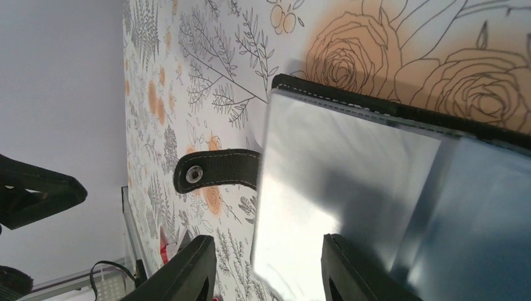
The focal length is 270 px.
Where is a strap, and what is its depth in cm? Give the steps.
Location: (227, 166)
Edges: (215, 150), (217, 184)
Size in the image = √((217 - 215)² + (184 - 150)²) = 34 px
Physical size ≈ 1.8 cm
Distance from the camera = focal length × physical size / size in the image = 270 × 1.8 / 34 = 14.3 cm
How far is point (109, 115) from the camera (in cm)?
55.6
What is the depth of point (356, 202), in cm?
8.7
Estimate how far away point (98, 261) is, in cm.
75.7
